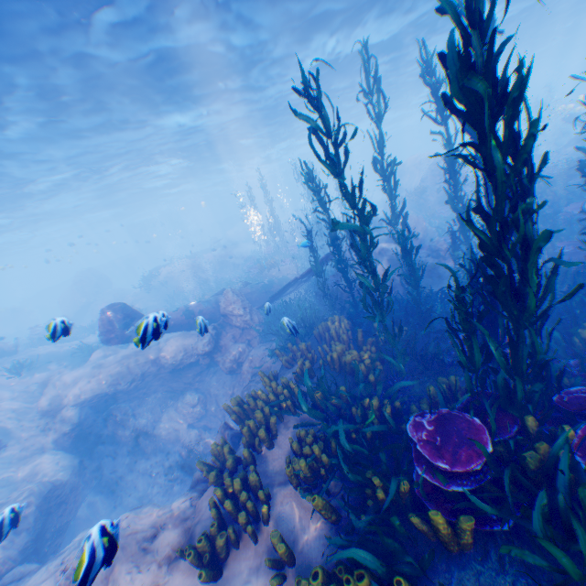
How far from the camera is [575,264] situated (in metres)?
3.28

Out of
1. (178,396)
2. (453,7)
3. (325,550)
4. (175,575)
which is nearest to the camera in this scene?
(453,7)

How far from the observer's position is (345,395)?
620 centimetres

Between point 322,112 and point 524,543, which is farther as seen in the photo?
point 322,112

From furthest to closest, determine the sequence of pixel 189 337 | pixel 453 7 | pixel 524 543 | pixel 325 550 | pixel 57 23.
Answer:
pixel 189 337 → pixel 57 23 → pixel 325 550 → pixel 524 543 → pixel 453 7

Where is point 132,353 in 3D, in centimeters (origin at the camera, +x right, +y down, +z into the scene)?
(-797, 302, 1453)

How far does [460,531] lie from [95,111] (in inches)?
833

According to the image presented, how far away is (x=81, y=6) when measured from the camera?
9211 millimetres

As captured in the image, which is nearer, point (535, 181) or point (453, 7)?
point (453, 7)

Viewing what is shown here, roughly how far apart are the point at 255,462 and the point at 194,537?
1.46 m

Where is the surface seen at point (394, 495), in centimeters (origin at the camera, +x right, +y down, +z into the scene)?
(140, 280, 405)

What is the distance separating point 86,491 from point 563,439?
16534mm

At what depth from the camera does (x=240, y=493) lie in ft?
15.4

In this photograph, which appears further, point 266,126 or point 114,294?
point 114,294

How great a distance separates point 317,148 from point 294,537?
189 feet

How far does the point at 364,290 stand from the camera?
613 cm

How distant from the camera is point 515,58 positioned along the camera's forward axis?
122 ft

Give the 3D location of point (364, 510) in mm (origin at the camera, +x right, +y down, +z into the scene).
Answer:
(1049, 3175, 4277)

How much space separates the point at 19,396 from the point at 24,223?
28766 mm

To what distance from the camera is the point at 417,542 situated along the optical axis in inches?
145

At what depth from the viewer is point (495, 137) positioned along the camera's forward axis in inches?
118

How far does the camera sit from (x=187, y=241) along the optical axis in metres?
53.9

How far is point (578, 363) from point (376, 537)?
447 cm
